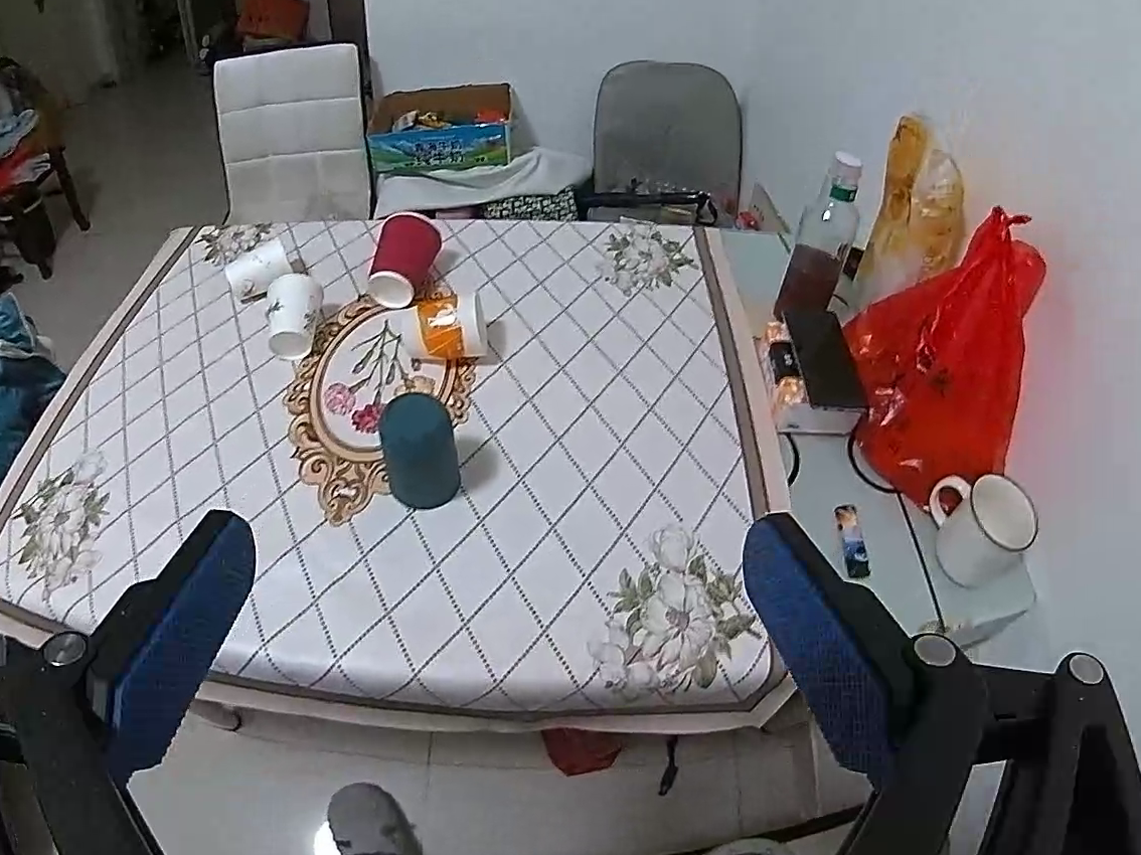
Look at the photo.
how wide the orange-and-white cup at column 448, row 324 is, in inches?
I'd put it at 3.2in.
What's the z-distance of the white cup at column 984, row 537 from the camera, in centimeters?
About 48.1cm.
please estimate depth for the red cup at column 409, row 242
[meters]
I'd estimate 0.841m.
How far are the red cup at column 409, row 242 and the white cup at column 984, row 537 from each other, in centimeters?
~80.8cm
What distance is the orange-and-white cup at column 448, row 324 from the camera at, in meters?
0.767m.
